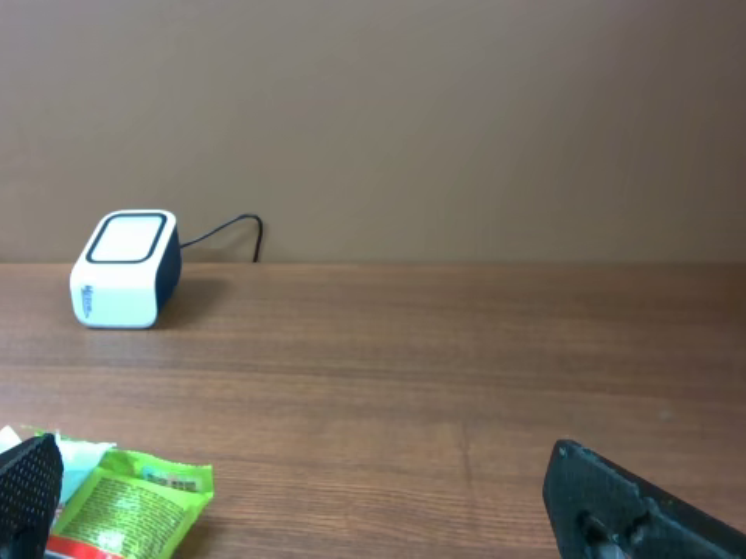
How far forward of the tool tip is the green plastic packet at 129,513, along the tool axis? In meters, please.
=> In the pointing direction, the distance still to close between the jaws and the green plastic packet at 129,513 is 0.114 m.
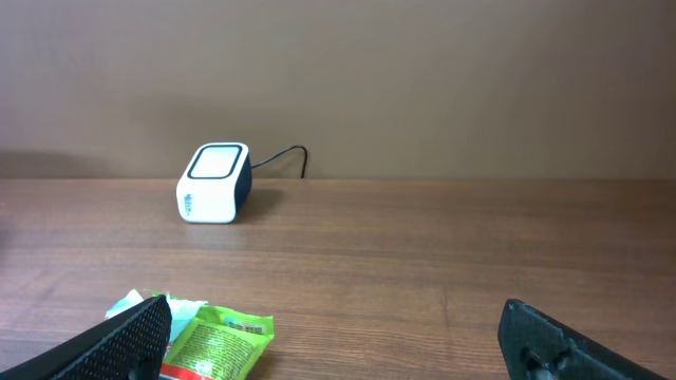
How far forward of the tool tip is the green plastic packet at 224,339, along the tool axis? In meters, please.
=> In the pointing direction, the distance still to close between the jaws and the green plastic packet at 224,339 is 0.122 m.
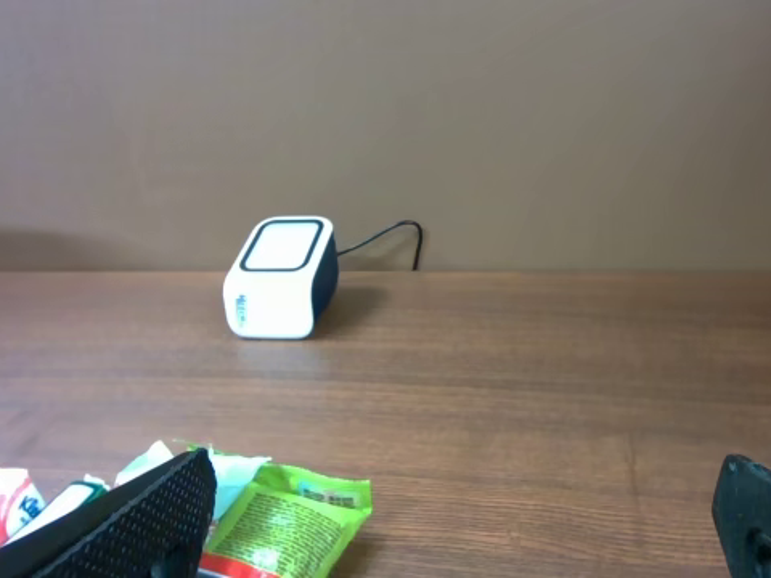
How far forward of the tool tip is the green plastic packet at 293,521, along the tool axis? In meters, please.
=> In the pointing direction, the distance still to close between the jaws and the green plastic packet at 293,521 is 0.119 m.
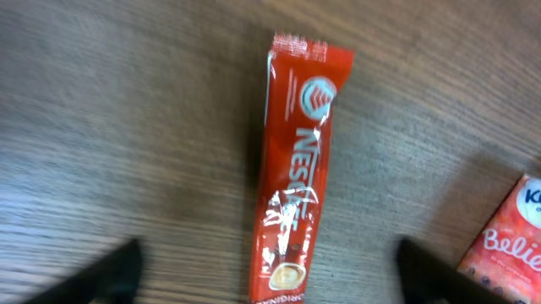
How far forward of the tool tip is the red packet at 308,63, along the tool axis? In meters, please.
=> In the pointing direction, the distance still to close between the jaws and the red packet at 308,63 is 0.031 m.
